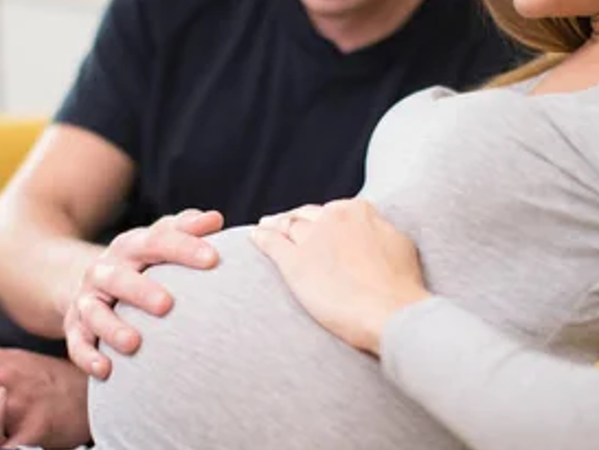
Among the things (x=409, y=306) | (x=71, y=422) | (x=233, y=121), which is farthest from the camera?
(x=233, y=121)

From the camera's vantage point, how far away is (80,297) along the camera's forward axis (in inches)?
44.5

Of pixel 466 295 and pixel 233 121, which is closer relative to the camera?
pixel 466 295

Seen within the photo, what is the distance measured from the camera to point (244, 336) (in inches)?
39.3

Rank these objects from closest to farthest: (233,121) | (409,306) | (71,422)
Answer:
(409,306) → (71,422) → (233,121)

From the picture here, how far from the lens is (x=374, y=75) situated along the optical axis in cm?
150

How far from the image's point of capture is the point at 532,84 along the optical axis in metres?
1.14

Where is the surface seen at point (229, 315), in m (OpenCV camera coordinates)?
(-0.05, 0.07, 1.01)

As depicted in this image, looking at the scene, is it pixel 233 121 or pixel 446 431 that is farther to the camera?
pixel 233 121

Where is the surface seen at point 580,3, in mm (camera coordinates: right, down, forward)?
(220, -174, 1050)

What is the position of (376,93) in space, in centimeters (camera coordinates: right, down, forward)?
(9, -15, 149)

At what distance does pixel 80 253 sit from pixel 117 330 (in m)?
0.39

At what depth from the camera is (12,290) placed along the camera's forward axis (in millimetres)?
1486

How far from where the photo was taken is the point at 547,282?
3.19 feet

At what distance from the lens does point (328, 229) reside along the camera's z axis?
997 millimetres

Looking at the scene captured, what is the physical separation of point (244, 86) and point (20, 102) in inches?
80.8

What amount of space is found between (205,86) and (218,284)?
0.57 m

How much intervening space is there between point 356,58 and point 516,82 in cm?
35

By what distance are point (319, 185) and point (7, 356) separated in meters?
0.39

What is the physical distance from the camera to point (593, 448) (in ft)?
2.71

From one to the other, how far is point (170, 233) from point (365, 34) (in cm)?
51

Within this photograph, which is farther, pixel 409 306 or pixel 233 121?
pixel 233 121

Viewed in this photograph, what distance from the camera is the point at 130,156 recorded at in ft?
5.33
